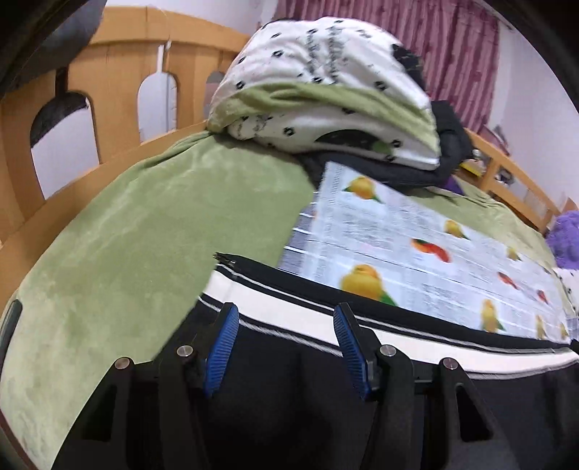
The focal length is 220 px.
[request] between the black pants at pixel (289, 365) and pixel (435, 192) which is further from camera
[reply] pixel (435, 192)
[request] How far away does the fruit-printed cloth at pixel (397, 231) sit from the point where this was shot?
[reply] 34.1cm
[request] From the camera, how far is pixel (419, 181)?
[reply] 47.0cm
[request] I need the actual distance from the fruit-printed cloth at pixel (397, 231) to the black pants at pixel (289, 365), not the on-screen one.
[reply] 28.6cm
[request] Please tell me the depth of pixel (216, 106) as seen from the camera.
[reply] 49.6cm
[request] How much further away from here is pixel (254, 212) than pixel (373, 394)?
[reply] 27.1cm
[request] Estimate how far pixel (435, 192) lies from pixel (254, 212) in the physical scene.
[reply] 55.3cm
